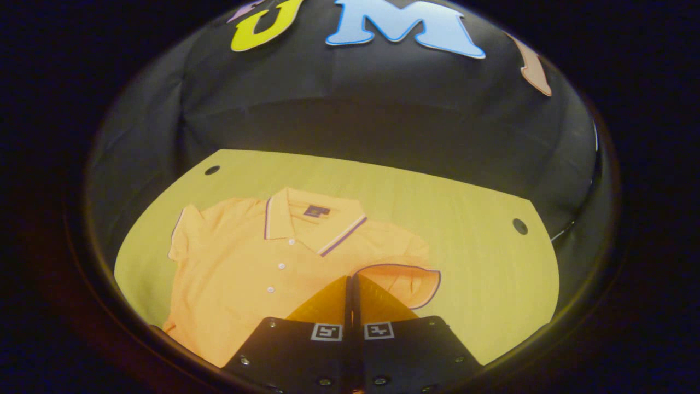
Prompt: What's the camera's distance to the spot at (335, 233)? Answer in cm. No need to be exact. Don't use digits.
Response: Twenty-six centimetres

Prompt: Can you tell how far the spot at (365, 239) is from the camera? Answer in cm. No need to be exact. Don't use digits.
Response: Twenty-five centimetres

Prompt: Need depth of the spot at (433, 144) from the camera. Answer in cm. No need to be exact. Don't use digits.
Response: Thirty-seven centimetres

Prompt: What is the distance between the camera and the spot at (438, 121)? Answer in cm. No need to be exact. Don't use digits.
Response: Thirty-three centimetres

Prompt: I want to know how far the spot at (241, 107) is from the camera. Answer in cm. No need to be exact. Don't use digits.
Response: Forty-three centimetres

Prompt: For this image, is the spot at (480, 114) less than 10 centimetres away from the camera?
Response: No

